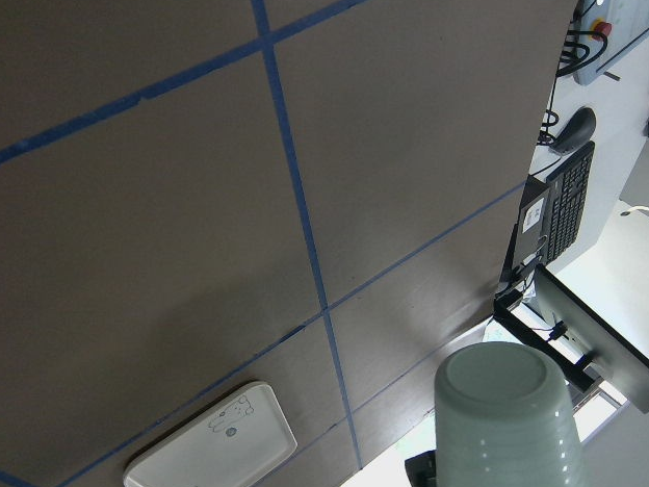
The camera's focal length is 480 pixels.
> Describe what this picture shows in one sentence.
A tilted view of a brown surface divided by dark blue lines, with a pale rounded tray-like object at the bottom, a light-coloured gripper part at the lower right, and a keyboard, mouse and monitor in the background.
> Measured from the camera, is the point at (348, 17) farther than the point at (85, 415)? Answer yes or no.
no
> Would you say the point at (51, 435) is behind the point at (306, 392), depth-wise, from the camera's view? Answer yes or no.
no
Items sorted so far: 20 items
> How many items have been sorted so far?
So far, 20 items have been sorted.
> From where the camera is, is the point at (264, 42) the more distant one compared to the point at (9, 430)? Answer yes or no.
no
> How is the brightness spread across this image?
The brown surface is rather dim, while the background at the lower right is very bright and washed out.
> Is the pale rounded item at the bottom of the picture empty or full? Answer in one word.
Empty
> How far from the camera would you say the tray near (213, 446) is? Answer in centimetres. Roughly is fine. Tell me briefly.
The tray near (213, 446) appears at a camera distance of 72 cm.
